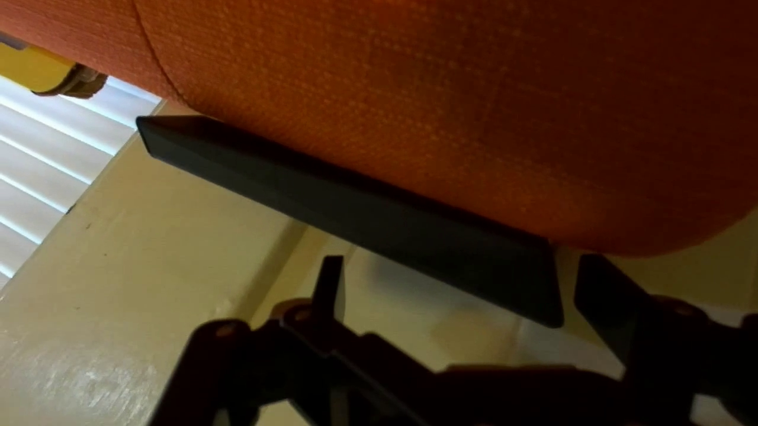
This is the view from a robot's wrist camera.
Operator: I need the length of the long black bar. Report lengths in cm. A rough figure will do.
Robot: 17 centimetres
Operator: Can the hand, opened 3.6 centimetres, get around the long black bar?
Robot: Yes
